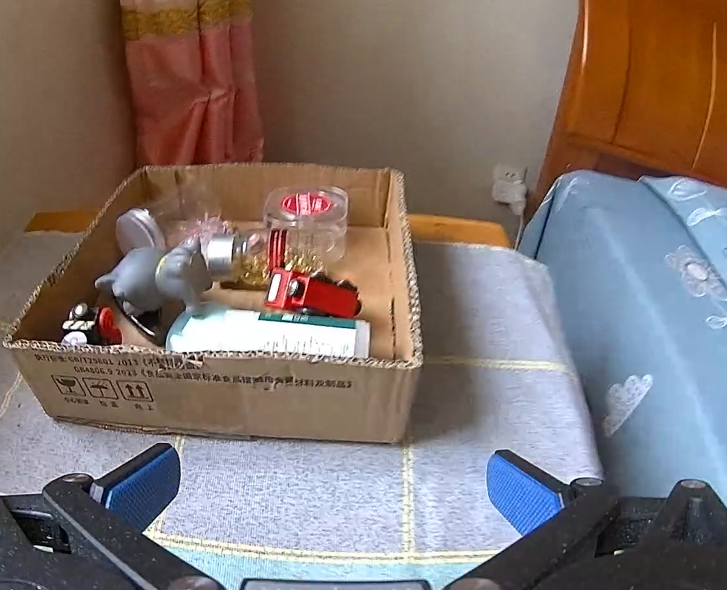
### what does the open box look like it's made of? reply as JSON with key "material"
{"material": "cardboard"}

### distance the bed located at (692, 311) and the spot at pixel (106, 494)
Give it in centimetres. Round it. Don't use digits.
Eighty centimetres.

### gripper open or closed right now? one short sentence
The gripper is open.

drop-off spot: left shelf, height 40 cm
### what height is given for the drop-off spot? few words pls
40 cm

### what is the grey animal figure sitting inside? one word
box

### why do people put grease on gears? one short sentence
Grease reduces friction and wear between the gear teeth.

